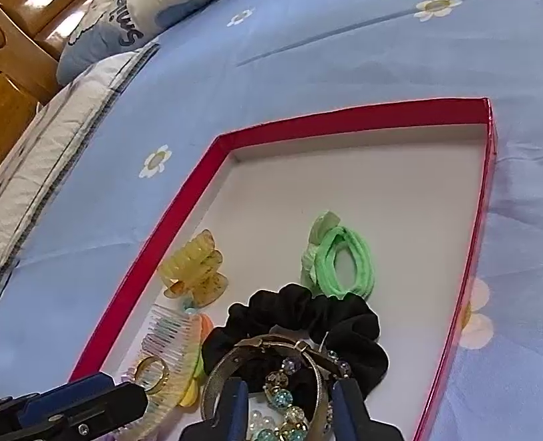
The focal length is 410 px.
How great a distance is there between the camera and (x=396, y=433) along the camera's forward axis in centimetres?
8.3

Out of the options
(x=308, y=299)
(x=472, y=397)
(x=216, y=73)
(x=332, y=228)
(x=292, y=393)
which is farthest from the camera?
(x=216, y=73)

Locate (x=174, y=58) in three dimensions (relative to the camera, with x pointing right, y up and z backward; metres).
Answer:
(-0.160, 0.274, -0.638)

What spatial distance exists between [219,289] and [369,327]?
0.109 m

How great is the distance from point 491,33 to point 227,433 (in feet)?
1.047

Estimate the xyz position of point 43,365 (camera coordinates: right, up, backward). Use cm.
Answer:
(-20.5, -12.1, -31.0)

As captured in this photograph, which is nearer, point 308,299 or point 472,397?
point 472,397

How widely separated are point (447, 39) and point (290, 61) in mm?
161

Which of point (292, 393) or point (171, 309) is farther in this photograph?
point (171, 309)

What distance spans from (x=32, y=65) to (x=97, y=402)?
1.116 metres

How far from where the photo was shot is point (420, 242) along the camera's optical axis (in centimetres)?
19.1

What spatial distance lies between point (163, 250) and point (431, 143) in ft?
0.631

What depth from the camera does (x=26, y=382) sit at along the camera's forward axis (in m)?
0.309

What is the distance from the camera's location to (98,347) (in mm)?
242

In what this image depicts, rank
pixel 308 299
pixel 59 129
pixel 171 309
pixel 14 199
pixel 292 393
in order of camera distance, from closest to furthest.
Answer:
1. pixel 292 393
2. pixel 308 299
3. pixel 171 309
4. pixel 14 199
5. pixel 59 129

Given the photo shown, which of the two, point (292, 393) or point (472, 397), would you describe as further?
point (292, 393)

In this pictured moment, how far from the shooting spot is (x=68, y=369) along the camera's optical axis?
28.4 cm

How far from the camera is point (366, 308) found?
170 millimetres

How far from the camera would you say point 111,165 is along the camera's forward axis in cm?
49.6

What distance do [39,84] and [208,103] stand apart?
813 millimetres

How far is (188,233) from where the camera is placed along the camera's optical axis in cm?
30.0

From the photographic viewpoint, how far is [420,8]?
1.103 feet

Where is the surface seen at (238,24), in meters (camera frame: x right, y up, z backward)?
(-0.050, 0.297, -0.569)
